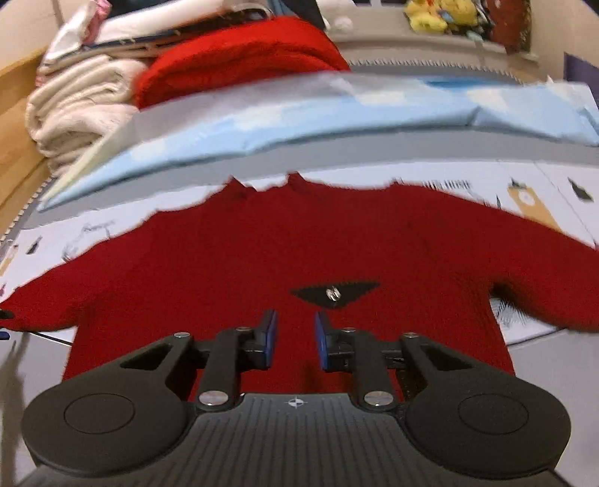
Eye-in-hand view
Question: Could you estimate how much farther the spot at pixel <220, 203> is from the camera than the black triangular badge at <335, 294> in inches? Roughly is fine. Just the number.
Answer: 5

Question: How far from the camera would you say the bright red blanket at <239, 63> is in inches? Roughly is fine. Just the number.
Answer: 21

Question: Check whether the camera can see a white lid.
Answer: No.

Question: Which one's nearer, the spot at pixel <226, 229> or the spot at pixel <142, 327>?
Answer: spot at pixel <142, 327>

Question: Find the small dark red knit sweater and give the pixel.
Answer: <299, 255>

